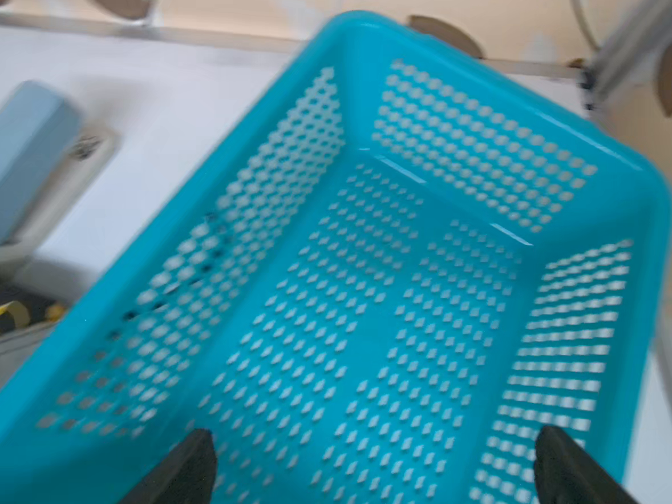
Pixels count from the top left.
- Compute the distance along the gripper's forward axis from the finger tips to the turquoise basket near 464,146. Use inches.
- 9.5 inches
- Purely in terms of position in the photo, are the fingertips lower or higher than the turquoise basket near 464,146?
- lower
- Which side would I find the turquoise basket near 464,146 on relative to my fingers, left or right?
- right
